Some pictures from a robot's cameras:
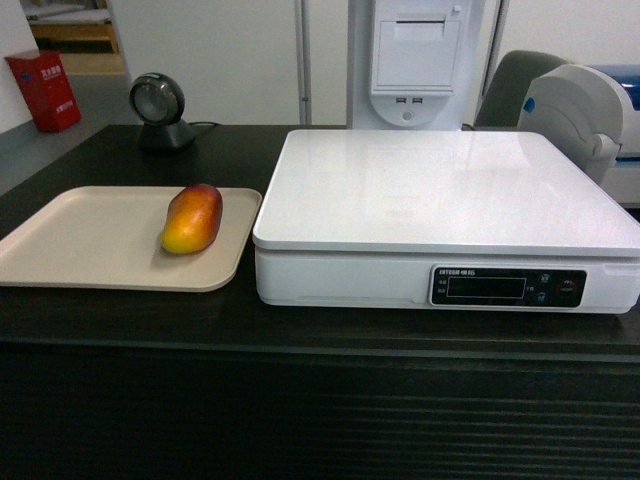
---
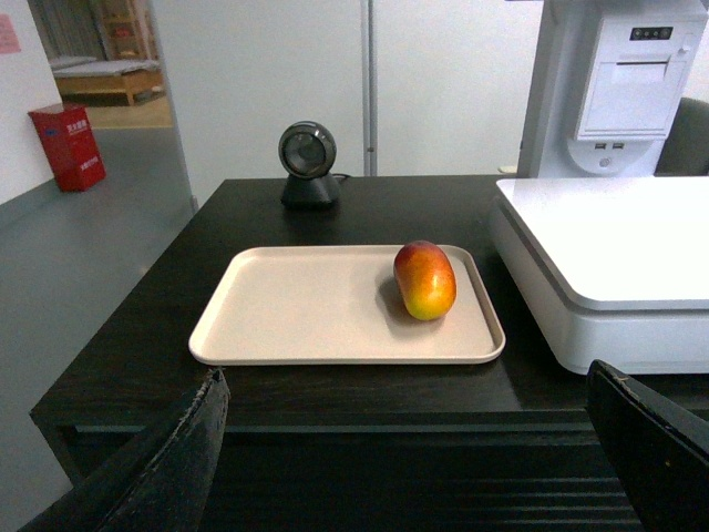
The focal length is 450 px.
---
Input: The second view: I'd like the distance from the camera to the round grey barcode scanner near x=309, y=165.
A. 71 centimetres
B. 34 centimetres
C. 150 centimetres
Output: A
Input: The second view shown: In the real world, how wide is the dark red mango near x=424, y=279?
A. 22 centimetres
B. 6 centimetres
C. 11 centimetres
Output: B
